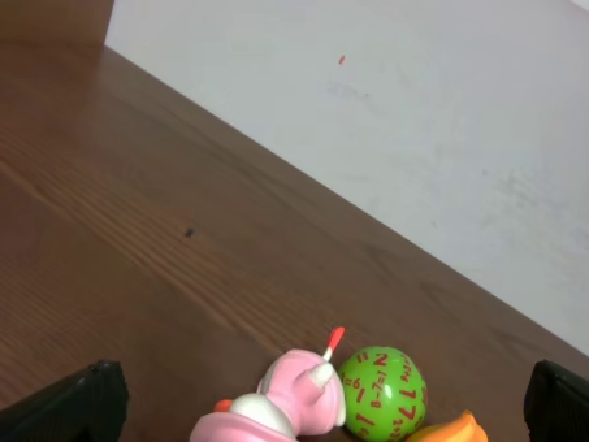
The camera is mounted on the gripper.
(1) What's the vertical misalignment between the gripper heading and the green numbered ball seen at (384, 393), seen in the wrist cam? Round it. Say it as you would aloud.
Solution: Fourteen centimetres down.
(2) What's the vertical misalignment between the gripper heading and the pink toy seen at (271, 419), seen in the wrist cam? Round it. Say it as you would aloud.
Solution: Twelve centimetres down.
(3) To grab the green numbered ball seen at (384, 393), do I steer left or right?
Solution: Right.
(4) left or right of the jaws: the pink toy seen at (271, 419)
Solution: Left.
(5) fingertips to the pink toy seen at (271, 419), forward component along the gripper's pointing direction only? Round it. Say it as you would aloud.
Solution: Nine centimetres.
